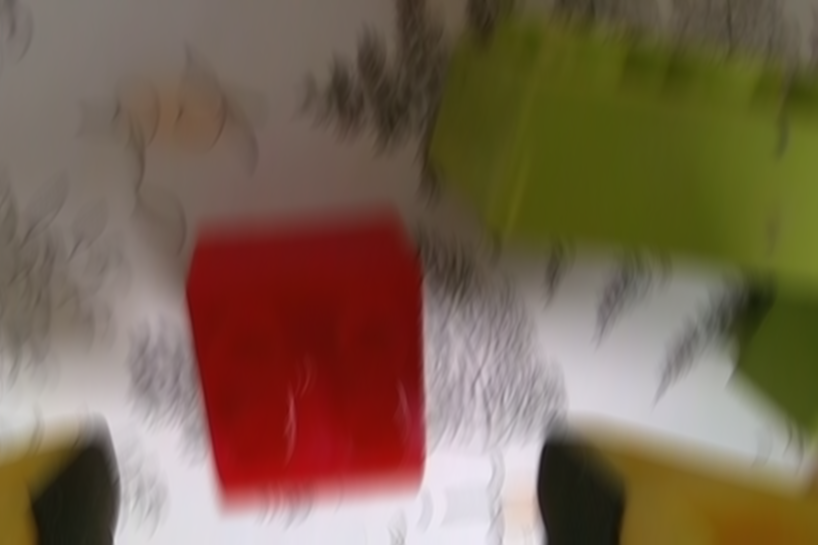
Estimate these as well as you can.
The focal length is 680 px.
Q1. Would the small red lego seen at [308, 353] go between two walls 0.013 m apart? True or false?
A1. false

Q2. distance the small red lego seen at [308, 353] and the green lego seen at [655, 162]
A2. The small red lego seen at [308, 353] and the green lego seen at [655, 162] are 0.048 m apart.

